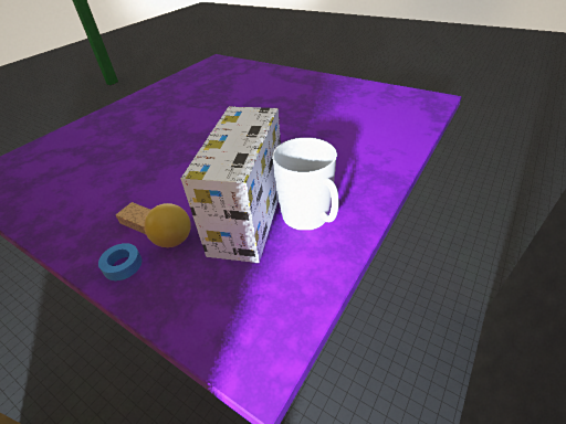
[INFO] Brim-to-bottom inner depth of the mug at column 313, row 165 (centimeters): 11.3
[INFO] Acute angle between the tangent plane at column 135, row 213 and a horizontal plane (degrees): 0
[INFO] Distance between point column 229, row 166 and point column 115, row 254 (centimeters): 23.8
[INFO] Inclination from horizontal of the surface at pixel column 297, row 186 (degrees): 88
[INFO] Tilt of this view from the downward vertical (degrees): 47
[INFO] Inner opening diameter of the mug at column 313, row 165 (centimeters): 8.9
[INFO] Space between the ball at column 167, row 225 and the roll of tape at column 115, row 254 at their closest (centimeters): 2.2
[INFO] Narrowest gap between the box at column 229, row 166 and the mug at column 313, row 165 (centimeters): 0.6
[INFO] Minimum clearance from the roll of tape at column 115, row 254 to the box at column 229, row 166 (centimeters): 9.8
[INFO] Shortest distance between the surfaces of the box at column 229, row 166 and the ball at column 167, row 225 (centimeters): 3.1
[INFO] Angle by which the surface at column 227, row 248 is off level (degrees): 90
